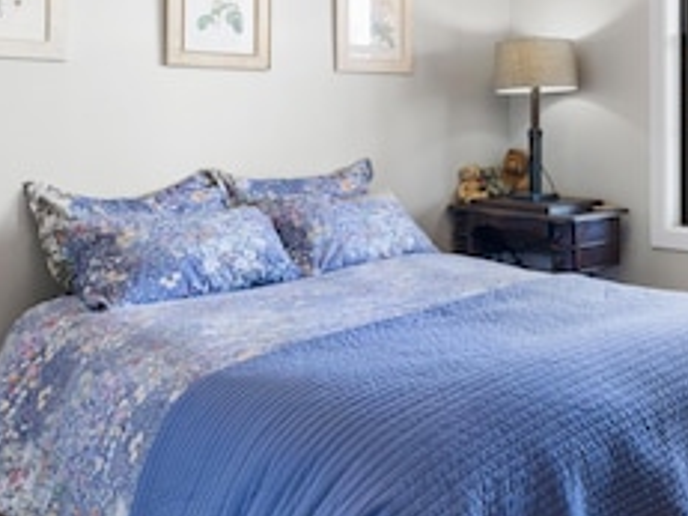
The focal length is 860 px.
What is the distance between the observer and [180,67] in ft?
11.0

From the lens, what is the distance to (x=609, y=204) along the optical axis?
3.76 meters

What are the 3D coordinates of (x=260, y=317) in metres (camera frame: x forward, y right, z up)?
(2.53, -0.20, -0.15)

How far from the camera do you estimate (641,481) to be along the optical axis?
188 cm

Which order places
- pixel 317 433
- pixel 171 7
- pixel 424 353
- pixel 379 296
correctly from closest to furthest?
pixel 317 433
pixel 424 353
pixel 379 296
pixel 171 7

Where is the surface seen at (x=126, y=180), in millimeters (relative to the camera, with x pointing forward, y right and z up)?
(3286, -710, 289)

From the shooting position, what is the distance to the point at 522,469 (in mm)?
1679

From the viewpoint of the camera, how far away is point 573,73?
3725 mm

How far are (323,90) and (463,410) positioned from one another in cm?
220

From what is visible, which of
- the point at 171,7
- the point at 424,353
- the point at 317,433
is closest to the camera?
the point at 317,433

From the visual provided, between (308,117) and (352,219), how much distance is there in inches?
22.7

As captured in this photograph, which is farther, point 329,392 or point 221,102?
point 221,102

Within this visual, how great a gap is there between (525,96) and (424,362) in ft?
8.18

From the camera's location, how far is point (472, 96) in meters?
4.11

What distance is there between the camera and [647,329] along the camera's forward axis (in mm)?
2152

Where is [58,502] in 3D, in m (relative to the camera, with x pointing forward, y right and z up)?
(2.40, -0.63, -0.55)

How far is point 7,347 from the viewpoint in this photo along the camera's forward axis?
2.92 meters

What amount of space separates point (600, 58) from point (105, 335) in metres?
2.34

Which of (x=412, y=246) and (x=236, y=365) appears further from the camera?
(x=412, y=246)

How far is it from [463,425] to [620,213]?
2.25m

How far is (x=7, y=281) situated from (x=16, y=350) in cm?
37

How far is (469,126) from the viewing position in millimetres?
4108

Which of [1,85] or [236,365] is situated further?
[1,85]
